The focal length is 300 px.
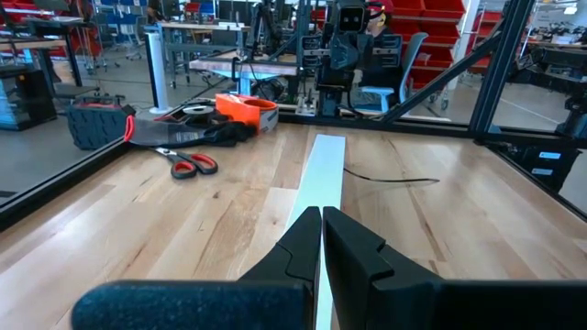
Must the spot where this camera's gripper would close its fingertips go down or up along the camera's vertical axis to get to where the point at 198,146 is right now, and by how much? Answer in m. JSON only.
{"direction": "up", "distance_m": 0.061}

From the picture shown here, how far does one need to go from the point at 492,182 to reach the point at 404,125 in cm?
26.5

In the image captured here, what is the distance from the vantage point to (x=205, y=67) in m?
1.996

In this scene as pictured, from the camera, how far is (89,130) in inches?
111.03

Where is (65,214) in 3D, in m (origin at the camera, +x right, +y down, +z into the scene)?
(-0.288, 0.058, 0.368)

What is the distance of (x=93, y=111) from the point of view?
8.987 ft

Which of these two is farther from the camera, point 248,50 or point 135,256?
point 248,50

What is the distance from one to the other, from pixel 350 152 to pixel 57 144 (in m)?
3.362

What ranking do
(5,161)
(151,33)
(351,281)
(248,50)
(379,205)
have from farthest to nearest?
(151,33)
(5,161)
(248,50)
(379,205)
(351,281)

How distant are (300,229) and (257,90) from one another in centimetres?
219.4

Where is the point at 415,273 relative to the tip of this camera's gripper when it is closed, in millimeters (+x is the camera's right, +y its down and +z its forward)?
(14, 2, -50)

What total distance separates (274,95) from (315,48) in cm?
180.7

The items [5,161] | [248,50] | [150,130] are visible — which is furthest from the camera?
[5,161]

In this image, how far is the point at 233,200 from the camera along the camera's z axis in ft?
1.356

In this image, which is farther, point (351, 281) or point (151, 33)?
point (151, 33)

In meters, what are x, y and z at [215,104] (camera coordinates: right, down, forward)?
(-0.200, -0.158, 0.736)

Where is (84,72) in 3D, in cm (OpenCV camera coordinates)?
(-301.6, -135.9, 420.0)

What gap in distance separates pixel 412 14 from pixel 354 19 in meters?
2.924

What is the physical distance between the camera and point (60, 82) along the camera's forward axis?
3862 mm

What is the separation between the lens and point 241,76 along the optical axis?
196.1 centimetres

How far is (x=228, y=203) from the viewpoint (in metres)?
0.408

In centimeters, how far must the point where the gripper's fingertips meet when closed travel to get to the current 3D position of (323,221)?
1.7

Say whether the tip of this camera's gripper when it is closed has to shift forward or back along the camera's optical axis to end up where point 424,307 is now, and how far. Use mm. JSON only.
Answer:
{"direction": "back", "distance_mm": 70}

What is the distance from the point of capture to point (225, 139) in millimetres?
585

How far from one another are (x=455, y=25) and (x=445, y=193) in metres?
3.172

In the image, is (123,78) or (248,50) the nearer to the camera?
(248,50)

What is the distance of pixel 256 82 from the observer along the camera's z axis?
6.867 ft
